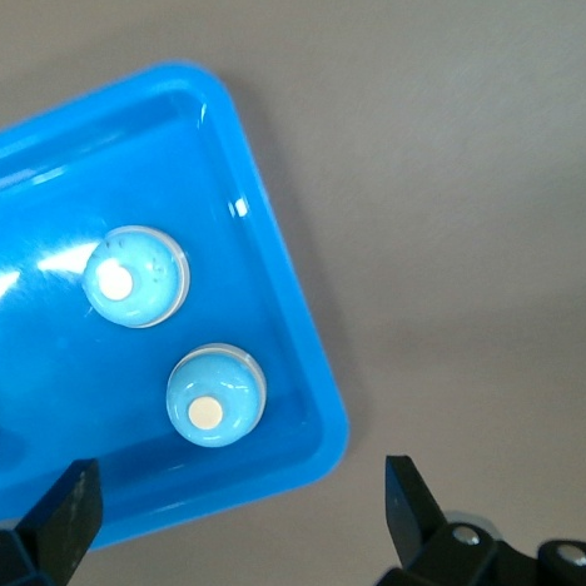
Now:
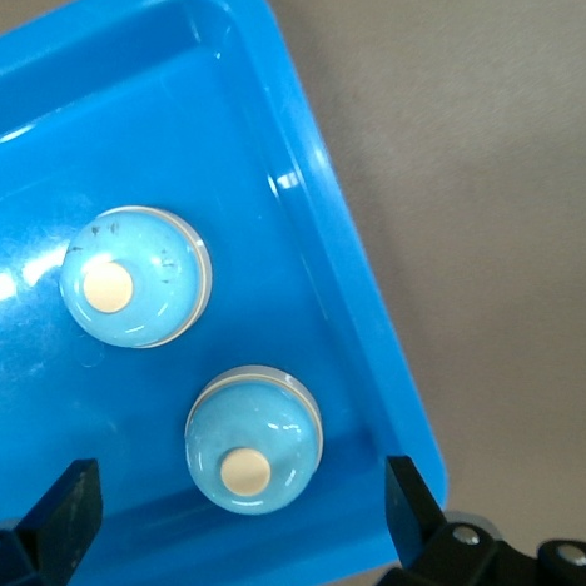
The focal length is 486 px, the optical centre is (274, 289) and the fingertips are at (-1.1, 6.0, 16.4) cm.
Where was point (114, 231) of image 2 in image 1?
[121, 245]
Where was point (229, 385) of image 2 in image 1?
[199, 355]
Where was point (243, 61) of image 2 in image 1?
[211, 132]
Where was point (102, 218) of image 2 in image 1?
[113, 236]
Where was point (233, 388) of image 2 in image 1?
[201, 358]
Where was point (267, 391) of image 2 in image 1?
[224, 360]
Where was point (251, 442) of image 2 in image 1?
[211, 393]
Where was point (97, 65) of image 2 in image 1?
[109, 130]
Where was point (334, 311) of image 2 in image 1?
[273, 305]
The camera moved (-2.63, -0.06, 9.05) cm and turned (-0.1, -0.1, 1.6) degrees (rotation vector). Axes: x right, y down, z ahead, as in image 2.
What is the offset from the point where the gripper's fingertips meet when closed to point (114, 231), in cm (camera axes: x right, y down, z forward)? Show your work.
Same point in image 1: (121, 245)
Lens distortion: small
With the camera's turn undone = (121, 245) rotated by (0.1, 0.1, -1.6) degrees = (121, 248)
Shift in y = 248 - 231 = 17 px
Pixels from centre = 248 - 289 = -41 px
Depth = (focal length × move down - pixels from centre × move ahead) / shift = (486 × (-0.06) - (-41) × 9.05) / 17 = (-29.16 - (-371.05)) / 17 = 341.89 / 17 = 20.1 cm
Right of the camera = (x - centre x) × depth / focal length = (114 - 274) × 20.1 / 486 = -6.6 cm
Down from the camera = (y - centre y) × depth / focal length = (231 - 289) × 20.1 / 486 = -2.4 cm
Offset = (right, down, depth) - fingertips = (-6.6, -2.4, 20.1) - (-1.1, 6.0, 16.4) = (-5.5, -8.4, 3.7) cm
Would the fingertips close on that exact spot? no
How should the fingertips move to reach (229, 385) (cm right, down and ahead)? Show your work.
Same point in image 1: (199, 355)
Lens distortion: small
With the camera's turn undone = (199, 355) rotated by (0.1, 0.1, -1.6) degrees = (202, 356)
Shift in y = 356 - 385 = -29 px
Pixels from centre = 356 - 289 = 67 px
Depth = (focal length × move down - pixels from centre × move ahead) / shift = (486 × (-0.06) - 67 × 9.05) / (-29) = (-29.16 - 606.35) / (-29) = -635.51 / (-29) = 21.9 cm
Right of the camera = (x - centre x) × depth / focal length = (229 - 274) × 21.9 / 486 = -2.0 cm
Down from the camera = (y - centre y) × depth / focal length = (385 - 289) × 21.9 / 486 = 4.3 cm
Offset = (right, down, depth) - fingertips = (-2.0, 4.3, 21.9) - (-1.1, 6.0, 16.4) = (-0.9, -1.7, 5.5) cm
Would the fingertips close on that exact spot? no
